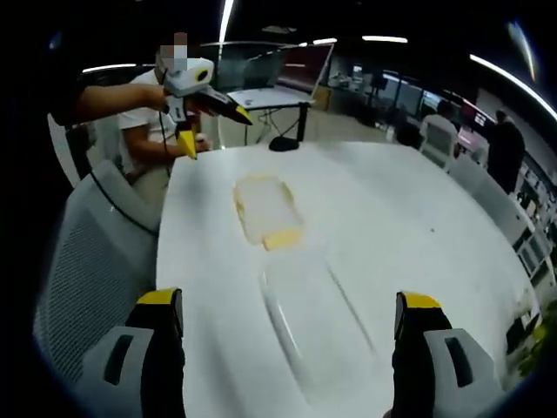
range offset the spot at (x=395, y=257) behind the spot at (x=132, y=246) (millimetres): 73
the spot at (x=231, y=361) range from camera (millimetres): 160
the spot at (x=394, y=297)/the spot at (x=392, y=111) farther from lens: spot at (x=392, y=111)
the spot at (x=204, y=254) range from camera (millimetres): 271
